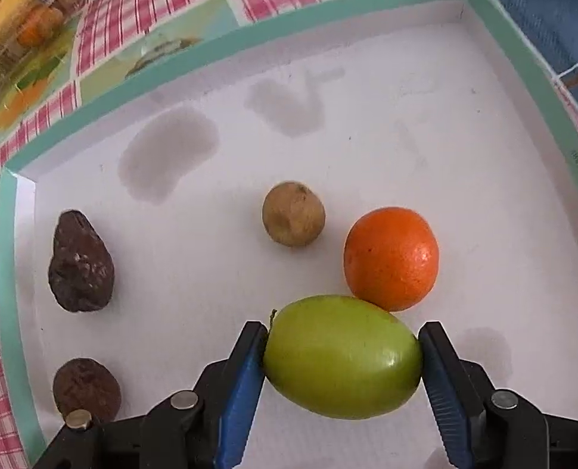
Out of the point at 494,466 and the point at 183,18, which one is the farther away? the point at 183,18
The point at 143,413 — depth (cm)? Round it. 15cm
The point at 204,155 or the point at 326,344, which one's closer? the point at 326,344
